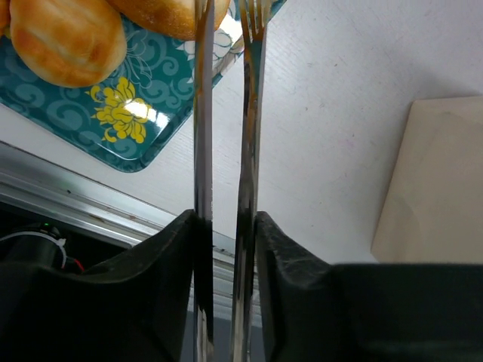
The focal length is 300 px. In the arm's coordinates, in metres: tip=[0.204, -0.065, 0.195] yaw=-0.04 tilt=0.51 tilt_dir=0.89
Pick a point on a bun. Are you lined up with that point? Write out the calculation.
Bun: at (69, 41)
Spot straight below the gripper: (176, 124)
Offset right in the picture ~ -0.073 m
Offset up in the picture ~ 0.078 m
Picture right, in the arm's axes = (cos(yaw), sin(yaw)) = (cos(-0.04), sin(-0.04)) = (0.999, -0.040)
Picture up, in the arm's axes = (-sin(yaw), cos(yaw)) = (0.040, 0.999)
Move = offset right * picture right + offset up * picture up = -0.073 * (0.999, -0.040) + 0.078 * (0.040, 0.999) = (-0.070, 0.081) m
New position = tip + move = (0.204, -0.065) + (-0.070, 0.081) = (0.134, 0.016) m
Distance to move = sqrt((-0.070)**2 + 0.081**2) = 0.107 m
Lined up (within 0.02 m)? 0.107 >= 0.02, so no
